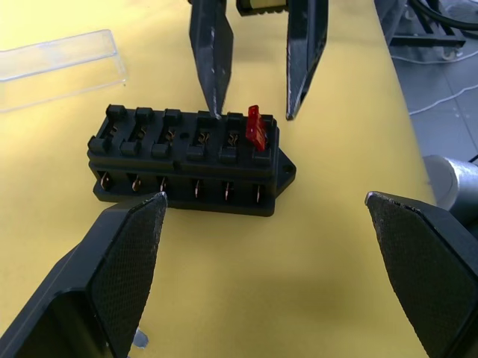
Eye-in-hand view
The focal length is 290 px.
Please tell me how long the red fuse located at x=255, y=126 is. Around 20 millimetres, longest side.
i need the depth for the red fuse located at x=255, y=126 That's 137 millimetres.
What's the range from the camera to the fuse box located at x=190, y=159? It's 137 millimetres away.
